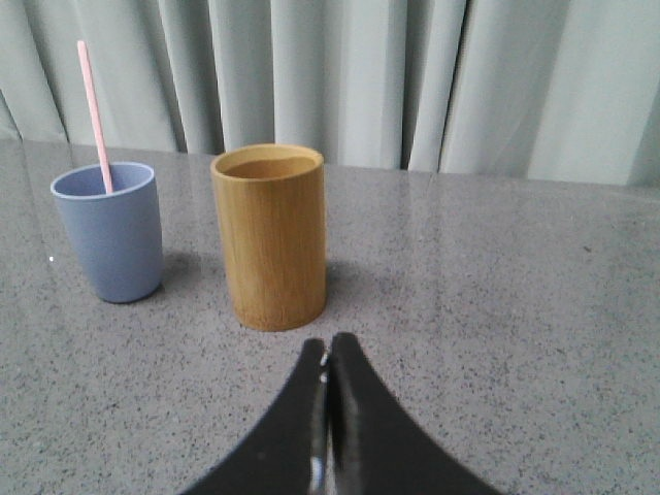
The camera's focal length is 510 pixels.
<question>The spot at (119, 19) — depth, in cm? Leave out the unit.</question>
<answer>72.1</answer>
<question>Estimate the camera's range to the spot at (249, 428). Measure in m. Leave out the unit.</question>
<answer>0.316</answer>
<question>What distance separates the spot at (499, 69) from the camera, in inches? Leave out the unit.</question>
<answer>25.0</answer>
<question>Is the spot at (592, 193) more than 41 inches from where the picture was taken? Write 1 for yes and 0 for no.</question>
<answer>0</answer>
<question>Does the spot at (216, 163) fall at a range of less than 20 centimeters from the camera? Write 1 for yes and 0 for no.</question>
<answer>0</answer>
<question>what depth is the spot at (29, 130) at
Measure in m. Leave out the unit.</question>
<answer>0.857</answer>
